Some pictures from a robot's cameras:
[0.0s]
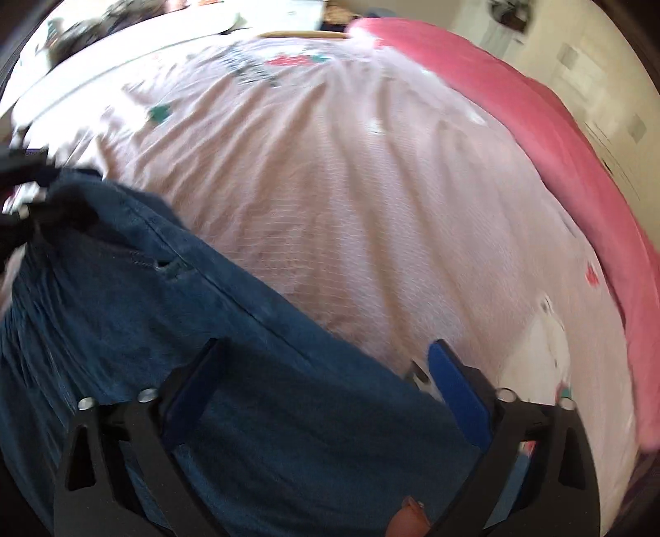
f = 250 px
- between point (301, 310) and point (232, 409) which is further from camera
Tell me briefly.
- Looks like point (301, 310).
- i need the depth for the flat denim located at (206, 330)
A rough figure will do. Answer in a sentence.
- It's roughly 0.12 metres from the lens.
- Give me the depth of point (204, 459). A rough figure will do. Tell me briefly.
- 0.09 metres.
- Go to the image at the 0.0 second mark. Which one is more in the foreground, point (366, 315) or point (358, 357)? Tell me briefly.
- Point (358, 357), it seems.
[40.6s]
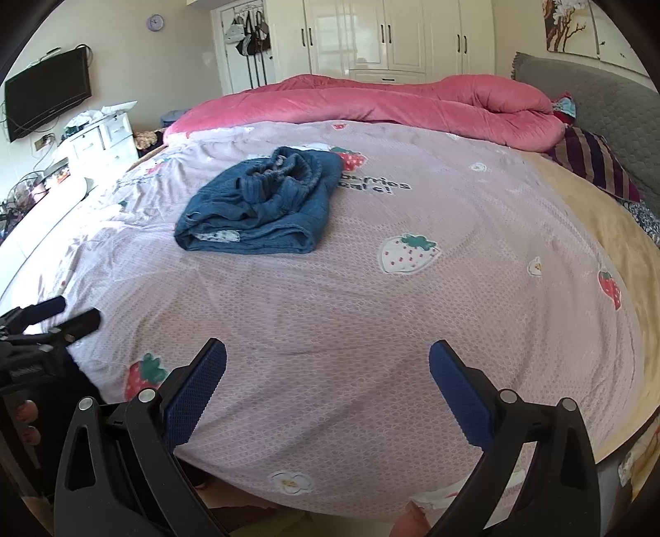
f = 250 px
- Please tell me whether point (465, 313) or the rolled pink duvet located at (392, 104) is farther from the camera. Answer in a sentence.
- The rolled pink duvet located at (392, 104) is more distant.
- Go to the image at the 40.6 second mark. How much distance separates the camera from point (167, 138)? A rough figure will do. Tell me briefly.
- Estimated at 0.85 metres.
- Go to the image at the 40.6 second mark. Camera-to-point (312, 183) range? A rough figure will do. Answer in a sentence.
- It's 0.28 metres away.
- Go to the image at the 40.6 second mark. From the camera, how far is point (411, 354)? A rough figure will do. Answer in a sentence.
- It's about 0.16 metres away.
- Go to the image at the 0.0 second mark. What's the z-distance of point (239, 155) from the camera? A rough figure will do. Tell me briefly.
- About 0.18 metres.
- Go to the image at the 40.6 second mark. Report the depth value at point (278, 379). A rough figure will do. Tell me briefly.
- 0.16 metres, roughly.
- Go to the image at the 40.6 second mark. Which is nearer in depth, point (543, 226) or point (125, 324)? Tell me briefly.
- Should be point (125, 324).
